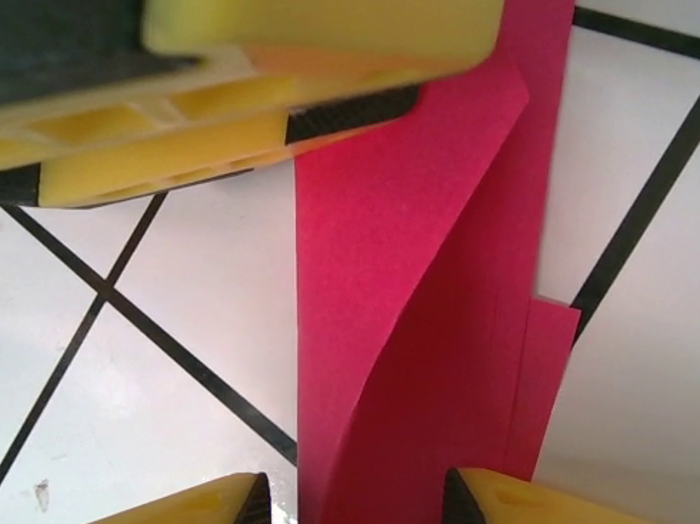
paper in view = yes
